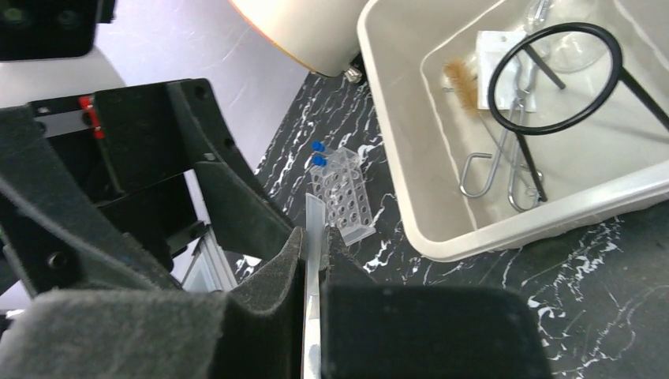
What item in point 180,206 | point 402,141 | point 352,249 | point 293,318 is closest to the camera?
point 293,318

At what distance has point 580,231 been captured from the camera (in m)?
0.305

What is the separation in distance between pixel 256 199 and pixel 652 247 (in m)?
0.310

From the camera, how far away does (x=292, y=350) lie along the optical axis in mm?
67

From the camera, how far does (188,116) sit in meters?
0.179

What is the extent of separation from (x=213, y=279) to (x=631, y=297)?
723mm

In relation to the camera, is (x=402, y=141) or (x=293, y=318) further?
(x=402, y=141)

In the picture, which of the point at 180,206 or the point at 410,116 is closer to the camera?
the point at 180,206

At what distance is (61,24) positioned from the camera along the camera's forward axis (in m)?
0.145

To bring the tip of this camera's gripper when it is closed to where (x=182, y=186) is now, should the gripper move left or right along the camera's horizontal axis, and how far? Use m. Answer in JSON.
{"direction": "left", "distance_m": 0.083}

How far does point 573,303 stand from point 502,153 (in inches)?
6.15

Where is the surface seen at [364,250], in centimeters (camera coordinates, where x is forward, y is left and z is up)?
(47.7, -4.1, -8.0)

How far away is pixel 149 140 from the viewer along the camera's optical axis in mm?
174

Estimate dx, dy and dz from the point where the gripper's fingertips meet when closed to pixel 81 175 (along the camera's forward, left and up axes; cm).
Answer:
(0.2, 10.5, 2.5)

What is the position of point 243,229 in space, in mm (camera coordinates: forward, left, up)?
(189, 51, -20)

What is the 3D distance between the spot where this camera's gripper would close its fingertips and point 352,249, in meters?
0.353

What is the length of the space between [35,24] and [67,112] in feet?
0.116

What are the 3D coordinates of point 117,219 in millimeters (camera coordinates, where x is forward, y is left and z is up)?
(162, 104, -12)

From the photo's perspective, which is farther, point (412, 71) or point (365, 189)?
point (365, 189)

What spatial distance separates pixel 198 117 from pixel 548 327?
0.333 m

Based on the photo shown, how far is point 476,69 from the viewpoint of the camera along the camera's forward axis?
406 millimetres

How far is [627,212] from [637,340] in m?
0.100

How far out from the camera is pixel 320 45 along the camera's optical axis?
0.463 metres

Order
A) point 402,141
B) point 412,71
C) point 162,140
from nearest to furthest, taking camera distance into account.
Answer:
1. point 162,140
2. point 402,141
3. point 412,71

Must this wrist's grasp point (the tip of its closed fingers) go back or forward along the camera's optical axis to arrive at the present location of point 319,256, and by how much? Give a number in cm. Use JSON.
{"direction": "back", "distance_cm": 4.3}

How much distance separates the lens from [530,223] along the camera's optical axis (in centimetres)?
20.3

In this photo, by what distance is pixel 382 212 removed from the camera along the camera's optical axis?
47.1 centimetres
